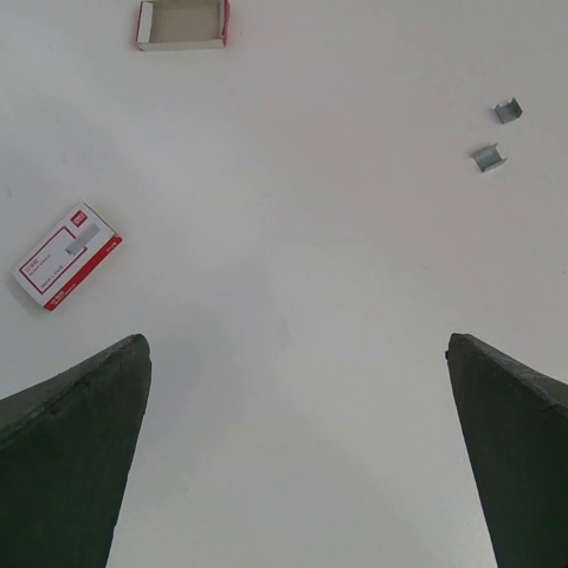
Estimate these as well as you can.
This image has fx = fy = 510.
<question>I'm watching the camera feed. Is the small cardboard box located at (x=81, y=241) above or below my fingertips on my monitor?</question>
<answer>above</answer>
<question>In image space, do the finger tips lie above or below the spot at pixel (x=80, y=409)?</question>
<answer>above</answer>
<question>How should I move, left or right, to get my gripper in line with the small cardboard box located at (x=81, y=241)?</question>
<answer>left</answer>
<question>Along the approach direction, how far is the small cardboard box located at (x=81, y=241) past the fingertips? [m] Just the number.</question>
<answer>0.161</answer>
